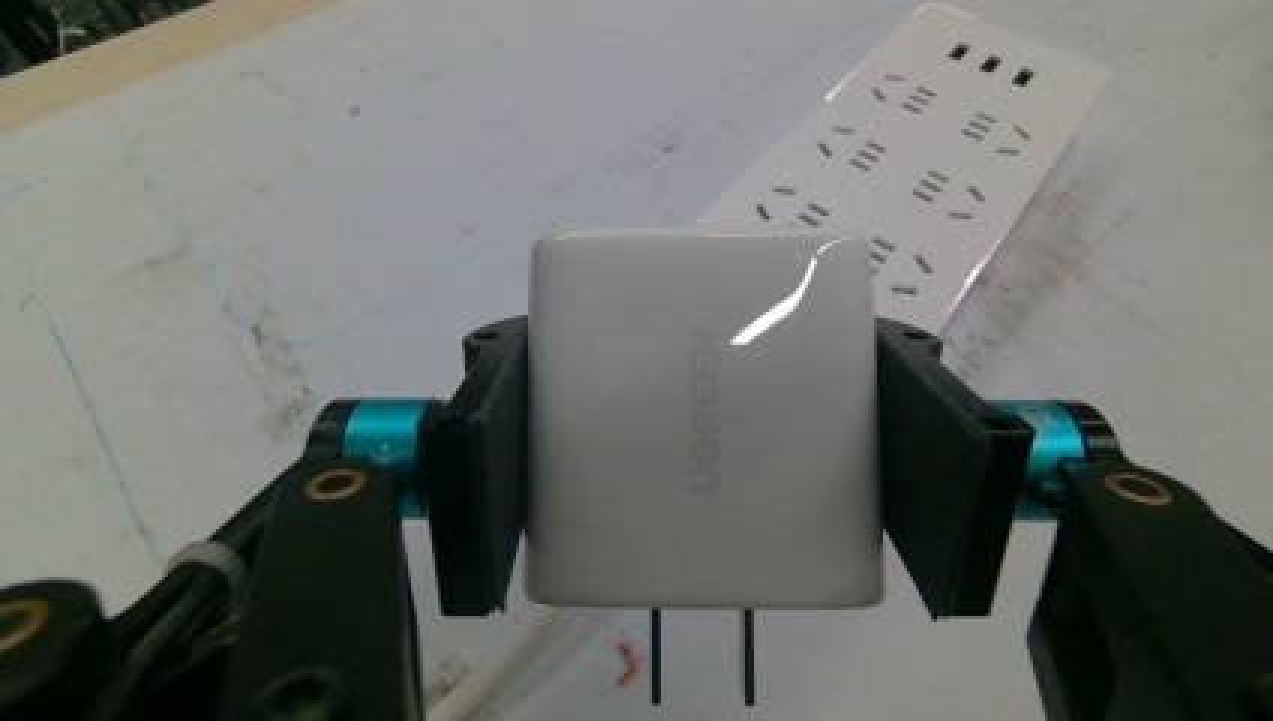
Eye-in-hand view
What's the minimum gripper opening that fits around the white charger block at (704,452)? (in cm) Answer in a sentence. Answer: A grasp on the white charger block at (704,452) requires a jaw opening of about 4.9 cm.
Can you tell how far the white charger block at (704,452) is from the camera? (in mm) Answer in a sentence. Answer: The white charger block at (704,452) sits 92 mm from the camera.
